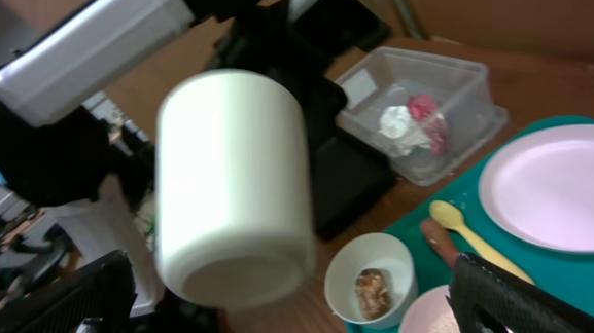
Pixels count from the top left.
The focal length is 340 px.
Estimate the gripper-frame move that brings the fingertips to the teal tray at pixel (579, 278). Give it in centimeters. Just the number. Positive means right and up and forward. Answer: 28.5, -18.5, 17.5
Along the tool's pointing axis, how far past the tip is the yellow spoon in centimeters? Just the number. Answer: 30.1
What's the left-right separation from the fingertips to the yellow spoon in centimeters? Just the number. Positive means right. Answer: 20.8
